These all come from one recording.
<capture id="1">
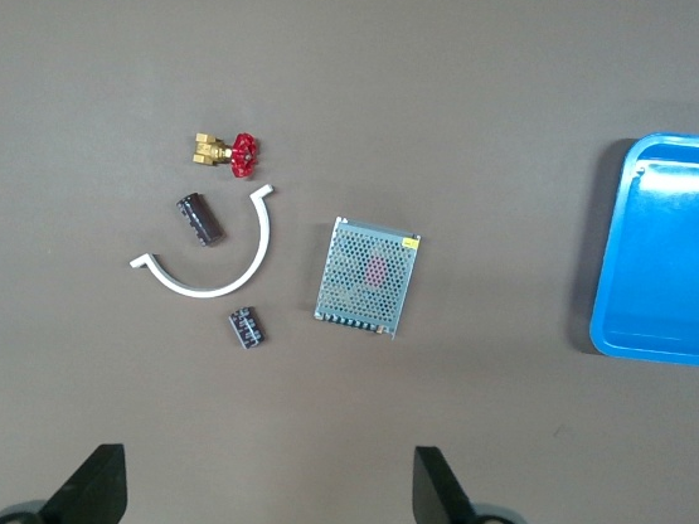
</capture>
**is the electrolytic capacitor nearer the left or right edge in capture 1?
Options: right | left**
left

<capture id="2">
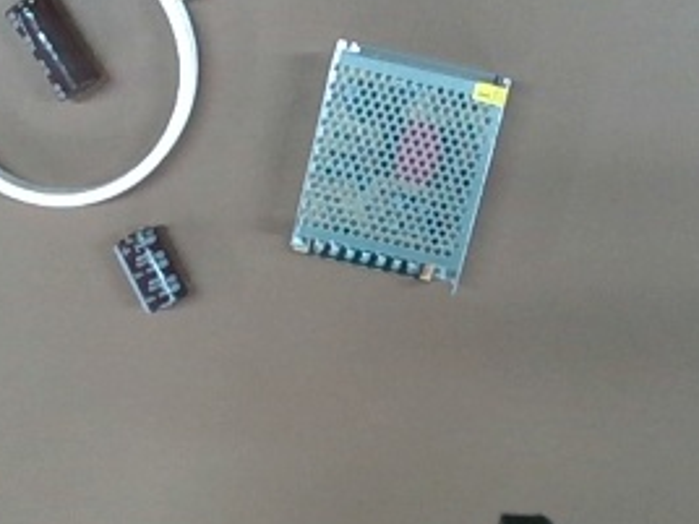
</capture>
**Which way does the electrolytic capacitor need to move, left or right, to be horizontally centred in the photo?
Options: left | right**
right

